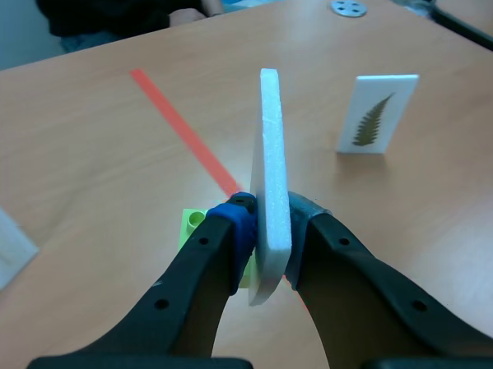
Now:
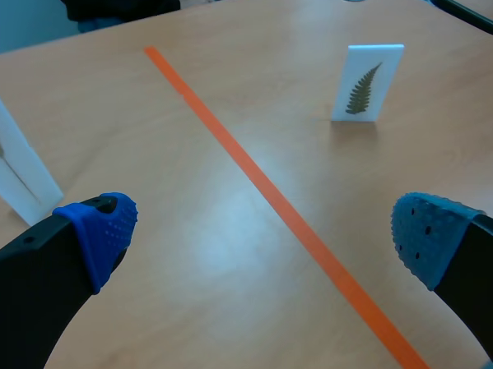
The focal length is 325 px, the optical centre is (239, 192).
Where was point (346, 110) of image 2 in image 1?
[353, 142]
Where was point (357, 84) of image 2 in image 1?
[366, 115]
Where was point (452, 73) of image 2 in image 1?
[459, 97]
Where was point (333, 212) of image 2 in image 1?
hidden
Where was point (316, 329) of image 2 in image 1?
out of view
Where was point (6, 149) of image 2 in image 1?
out of view
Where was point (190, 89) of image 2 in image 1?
[181, 119]
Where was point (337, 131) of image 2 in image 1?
[343, 164]
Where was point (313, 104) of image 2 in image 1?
[315, 134]
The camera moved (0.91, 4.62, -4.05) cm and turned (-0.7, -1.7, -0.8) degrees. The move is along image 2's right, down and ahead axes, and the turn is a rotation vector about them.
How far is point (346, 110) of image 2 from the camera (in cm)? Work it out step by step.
In image 1: (353, 142)
Lens distortion: small
Corrected for the turn = (353, 142) rotated by (0.7, 1.7, 0.8) degrees = (365, 139)
Parallax in y = 139 − 110 = 29 px
Pixels from centre = 139 − 192 = -53 px
Depth = (focal length × move down − pixels from centre × move ahead) ÷ parallax = (325 × 4.62 − (-53) × (-4.05)) ÷ 29 = (1501.5 − 214.65) ÷ 29 = 1286.85 ÷ 29 = 44.4 cm
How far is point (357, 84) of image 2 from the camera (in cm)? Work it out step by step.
In image 1: (366, 115)
Lens distortion: small
Corrected for the turn = (366, 115) rotated by (0.7, 1.7, 0.8) degrees = (379, 112)
Parallax in y = 112 − 84 = 28 px
Pixels from centre = 112 − 192 = -80 px
Depth = (focal length × move down − pixels from centre × move ahead) ÷ parallax = (325 × 4.62 − (-80) × (-4.05)) ÷ 28 = (1501.5 − 324) ÷ 28 = 1177.5 ÷ 28 = 42.1 cm
